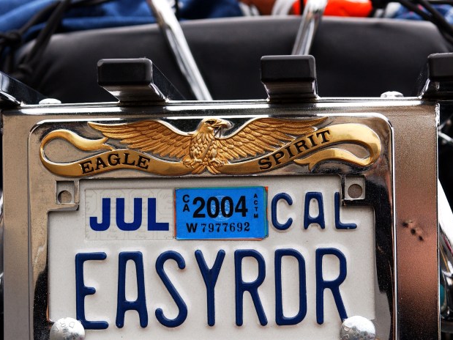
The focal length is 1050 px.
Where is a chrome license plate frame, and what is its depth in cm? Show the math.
Location: (270, 163)
Endpoints: (6, 245), (434, 239)
Apparent size = √((434 - 6)² + (245 - 239)²) = 428 px
Real size ≈ 22.0 cm
Distance = focal length × real size / apparent size = 1050 × 22.0 / 428 = 54.0 cm
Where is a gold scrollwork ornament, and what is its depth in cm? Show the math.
Location: (212, 146)
Endpoints: (39, 152), (379, 141)
Apparent size = √((379 - 39)² + (152 - 141)²) = 340 px
Real size ≈ 17.4 cm
Distance = focal length × real size / apparent size = 1050 × 17.4 / 340 = 53.7 cm
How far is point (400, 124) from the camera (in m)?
0.54
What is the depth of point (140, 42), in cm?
66.2
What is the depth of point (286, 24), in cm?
65.9
